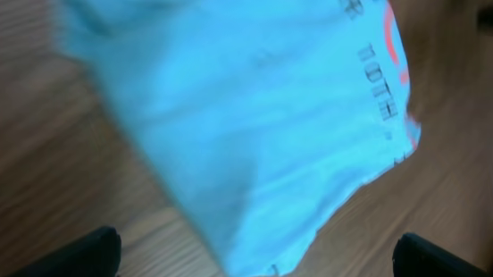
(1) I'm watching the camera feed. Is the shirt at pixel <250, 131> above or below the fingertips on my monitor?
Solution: above
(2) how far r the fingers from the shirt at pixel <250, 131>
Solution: 4.3 inches
